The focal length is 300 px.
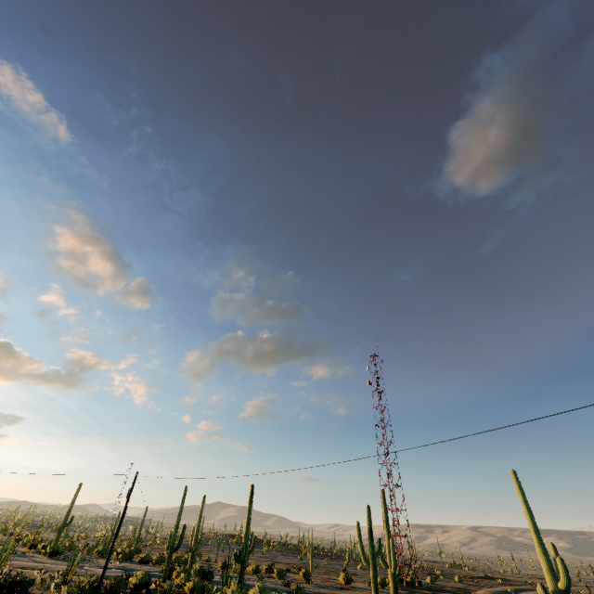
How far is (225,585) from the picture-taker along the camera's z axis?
27.3 m

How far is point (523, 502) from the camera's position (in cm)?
2109

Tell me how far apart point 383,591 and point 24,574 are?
2159 inches

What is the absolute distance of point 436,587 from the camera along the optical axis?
2709 inches

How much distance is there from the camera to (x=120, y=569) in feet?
143

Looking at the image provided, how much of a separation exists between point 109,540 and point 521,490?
3113 inches

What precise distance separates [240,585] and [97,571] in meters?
27.5

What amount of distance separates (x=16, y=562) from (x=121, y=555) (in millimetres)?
20561

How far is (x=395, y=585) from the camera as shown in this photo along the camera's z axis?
26.7 meters

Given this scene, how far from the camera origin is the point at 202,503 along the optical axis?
143ft

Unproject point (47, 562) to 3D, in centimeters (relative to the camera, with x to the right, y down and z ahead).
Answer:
(-3637, 3881, 4334)

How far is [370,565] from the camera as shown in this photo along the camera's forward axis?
25891 mm

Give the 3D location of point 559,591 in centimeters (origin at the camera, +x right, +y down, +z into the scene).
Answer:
(1596, 1794, 1808)

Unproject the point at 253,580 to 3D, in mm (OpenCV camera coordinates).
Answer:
(-6789, 44602, 46719)

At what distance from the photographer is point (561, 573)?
59.6 ft

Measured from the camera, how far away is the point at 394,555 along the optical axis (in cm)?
2728
